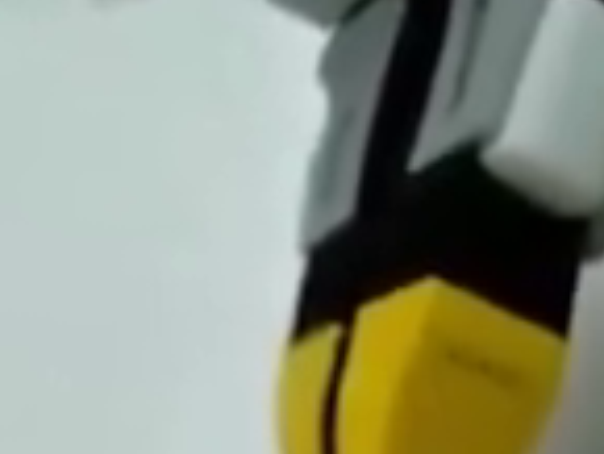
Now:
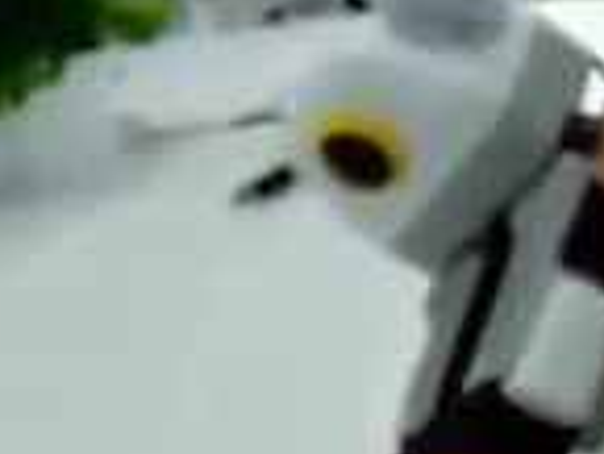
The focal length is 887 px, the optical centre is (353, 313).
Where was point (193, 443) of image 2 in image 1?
[18, 225]
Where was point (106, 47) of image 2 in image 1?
out of view
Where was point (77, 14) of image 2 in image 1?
out of view
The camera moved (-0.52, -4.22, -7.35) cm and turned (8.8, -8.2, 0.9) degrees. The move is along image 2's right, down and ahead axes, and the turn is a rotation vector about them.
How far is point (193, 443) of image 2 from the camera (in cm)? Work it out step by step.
Match in image 1: (18, 225)
Lens distortion: too large to triangulate
Depth by eye ~ 40.6 cm
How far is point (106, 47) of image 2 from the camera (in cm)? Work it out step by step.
Match in image 1: out of view, so can't triangulate
Depth by eye ~ 84.3 cm
